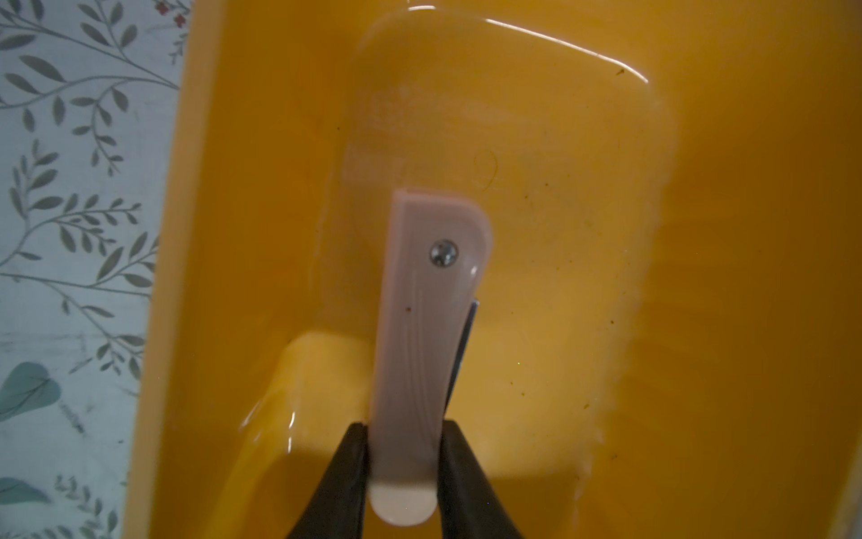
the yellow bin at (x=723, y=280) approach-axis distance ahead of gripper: 2.5 centimeters
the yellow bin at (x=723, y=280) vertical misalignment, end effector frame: Up 3.9 centimeters
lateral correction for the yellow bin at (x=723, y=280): Right 10.4 centimeters
